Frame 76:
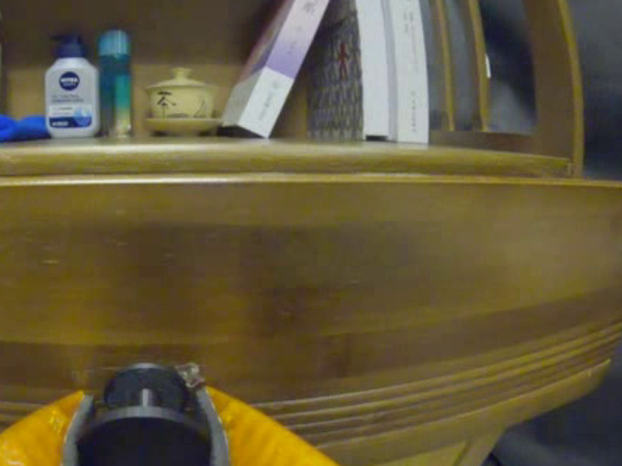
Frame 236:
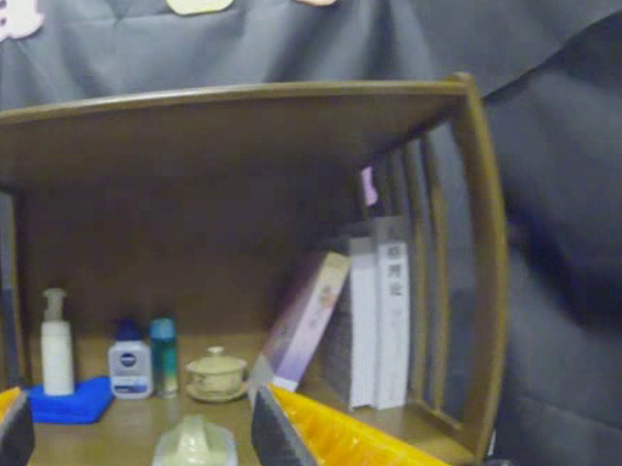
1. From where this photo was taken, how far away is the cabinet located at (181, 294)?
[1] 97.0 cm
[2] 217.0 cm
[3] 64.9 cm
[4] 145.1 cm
3
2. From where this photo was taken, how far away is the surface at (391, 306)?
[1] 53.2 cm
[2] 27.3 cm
1
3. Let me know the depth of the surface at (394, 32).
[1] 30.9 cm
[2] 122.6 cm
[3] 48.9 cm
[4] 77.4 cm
2
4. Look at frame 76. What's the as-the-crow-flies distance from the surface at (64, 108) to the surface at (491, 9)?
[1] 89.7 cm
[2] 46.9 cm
1
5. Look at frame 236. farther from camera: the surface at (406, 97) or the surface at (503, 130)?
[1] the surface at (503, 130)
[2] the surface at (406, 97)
1
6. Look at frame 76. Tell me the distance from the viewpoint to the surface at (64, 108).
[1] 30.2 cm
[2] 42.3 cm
2
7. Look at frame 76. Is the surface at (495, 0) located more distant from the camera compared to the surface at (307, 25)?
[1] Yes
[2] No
1
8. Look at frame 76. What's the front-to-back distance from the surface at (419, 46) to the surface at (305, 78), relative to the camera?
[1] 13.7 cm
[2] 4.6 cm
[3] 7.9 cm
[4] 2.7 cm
1
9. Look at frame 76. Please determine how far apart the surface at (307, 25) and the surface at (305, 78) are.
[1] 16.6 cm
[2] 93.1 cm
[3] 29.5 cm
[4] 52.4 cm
1
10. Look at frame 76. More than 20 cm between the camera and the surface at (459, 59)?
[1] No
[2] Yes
2
